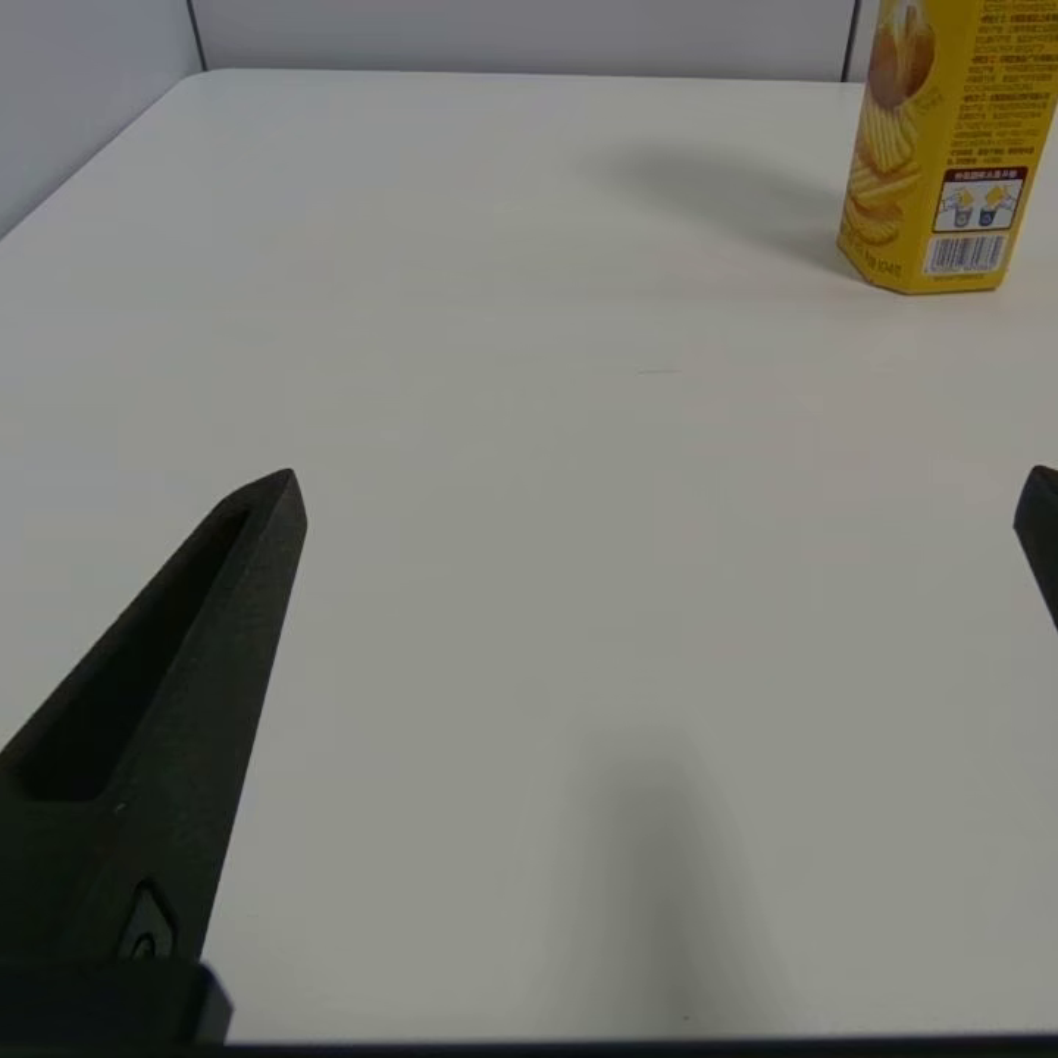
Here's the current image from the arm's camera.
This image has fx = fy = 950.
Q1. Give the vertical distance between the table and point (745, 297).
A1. 0.000 metres

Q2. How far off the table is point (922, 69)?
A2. 0.082 metres

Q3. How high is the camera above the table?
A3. 0.177 metres

